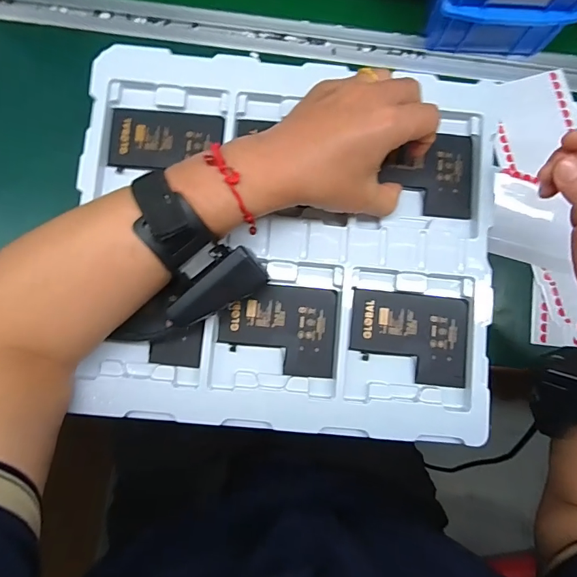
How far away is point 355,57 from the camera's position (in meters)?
0.458

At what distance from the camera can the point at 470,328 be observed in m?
0.325

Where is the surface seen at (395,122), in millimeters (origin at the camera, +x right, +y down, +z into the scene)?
(66, -103, 263)

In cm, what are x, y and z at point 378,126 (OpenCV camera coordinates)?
(5.5, -9.9, 26.1)

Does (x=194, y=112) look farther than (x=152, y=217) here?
Yes

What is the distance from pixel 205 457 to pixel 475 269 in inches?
13.36

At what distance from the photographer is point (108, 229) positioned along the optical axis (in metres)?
0.256

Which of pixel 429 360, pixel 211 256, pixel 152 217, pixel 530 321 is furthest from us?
pixel 530 321

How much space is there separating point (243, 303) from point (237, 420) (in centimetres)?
8.6

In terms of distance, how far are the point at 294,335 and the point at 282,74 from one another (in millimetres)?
204

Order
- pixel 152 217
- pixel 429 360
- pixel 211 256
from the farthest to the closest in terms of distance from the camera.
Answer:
pixel 429 360 > pixel 211 256 > pixel 152 217

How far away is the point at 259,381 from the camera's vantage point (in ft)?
1.043

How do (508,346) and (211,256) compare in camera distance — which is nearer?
(211,256)

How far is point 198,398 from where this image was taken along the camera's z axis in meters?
0.308

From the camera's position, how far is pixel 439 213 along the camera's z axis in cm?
33.9

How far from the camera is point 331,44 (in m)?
0.457

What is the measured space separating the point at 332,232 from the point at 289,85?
0.122 m

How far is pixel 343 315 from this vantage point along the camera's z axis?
318 mm

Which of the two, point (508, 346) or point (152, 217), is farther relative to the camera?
point (508, 346)

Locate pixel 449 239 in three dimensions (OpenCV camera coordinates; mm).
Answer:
(125, -38, 330)

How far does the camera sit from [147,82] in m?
0.333

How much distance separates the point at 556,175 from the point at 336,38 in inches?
11.60

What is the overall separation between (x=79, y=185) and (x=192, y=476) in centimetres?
31.5
